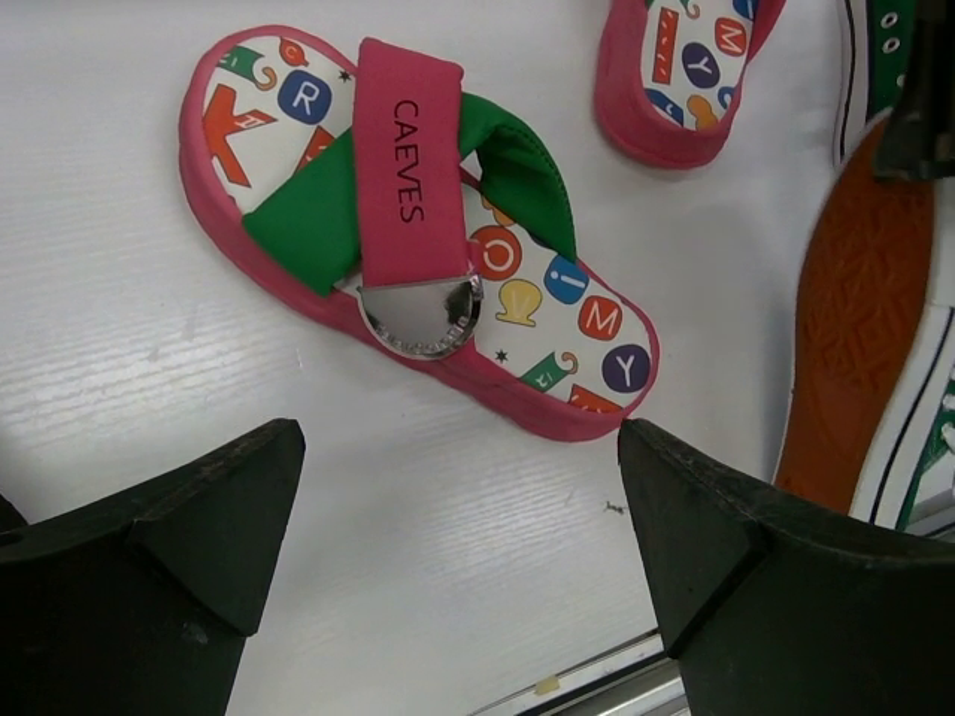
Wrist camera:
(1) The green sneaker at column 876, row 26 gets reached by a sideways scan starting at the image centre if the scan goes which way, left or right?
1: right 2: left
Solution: 1
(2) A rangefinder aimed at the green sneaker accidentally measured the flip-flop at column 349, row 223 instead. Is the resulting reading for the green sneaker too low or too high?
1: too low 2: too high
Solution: 1
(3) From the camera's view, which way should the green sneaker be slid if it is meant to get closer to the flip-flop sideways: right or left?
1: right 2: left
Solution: 2
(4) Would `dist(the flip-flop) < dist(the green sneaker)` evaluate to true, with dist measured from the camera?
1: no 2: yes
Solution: 2
